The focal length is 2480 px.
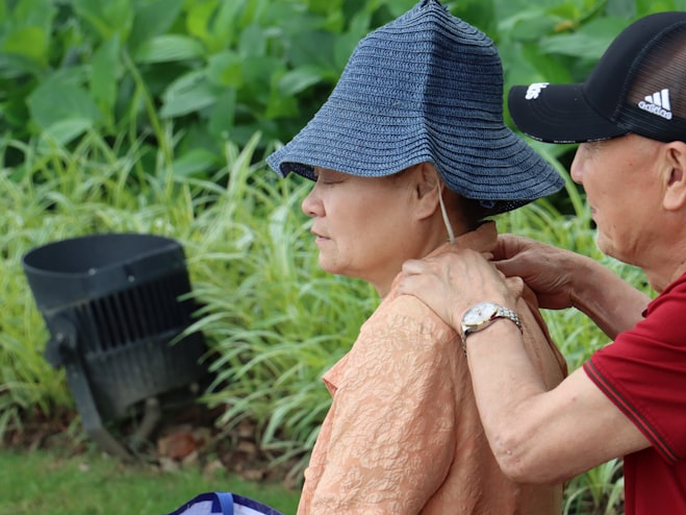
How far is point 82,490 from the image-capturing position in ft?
30.7

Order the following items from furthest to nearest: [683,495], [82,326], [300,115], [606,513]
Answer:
1. [300,115]
2. [82,326]
3. [606,513]
4. [683,495]

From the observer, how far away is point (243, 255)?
33.8 ft

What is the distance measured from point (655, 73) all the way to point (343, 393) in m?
0.80

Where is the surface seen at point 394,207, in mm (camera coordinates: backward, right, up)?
(-4695, 96, 94)

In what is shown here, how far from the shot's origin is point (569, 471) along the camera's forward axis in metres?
3.95

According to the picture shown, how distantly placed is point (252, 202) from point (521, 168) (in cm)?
663

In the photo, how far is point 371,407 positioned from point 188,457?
5.80m

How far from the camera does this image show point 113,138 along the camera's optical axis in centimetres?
1290

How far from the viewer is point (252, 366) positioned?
9.98 metres

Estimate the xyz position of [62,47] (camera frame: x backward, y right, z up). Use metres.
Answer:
(-13.72, -1.54, 1.16)

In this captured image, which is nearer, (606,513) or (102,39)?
(606,513)

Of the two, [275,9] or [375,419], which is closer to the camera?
[375,419]

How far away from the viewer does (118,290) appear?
9.57 meters

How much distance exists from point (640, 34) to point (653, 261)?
42cm

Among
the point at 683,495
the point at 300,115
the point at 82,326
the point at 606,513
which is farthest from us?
the point at 300,115

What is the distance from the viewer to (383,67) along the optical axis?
4.60 metres

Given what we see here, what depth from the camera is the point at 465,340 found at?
167 inches

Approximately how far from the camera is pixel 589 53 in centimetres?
983

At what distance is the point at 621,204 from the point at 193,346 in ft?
19.6

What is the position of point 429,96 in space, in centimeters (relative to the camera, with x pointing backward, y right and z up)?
(-457, 16, 30)

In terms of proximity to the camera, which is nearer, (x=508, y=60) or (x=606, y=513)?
(x=606, y=513)

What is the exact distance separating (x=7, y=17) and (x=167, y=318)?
4863mm
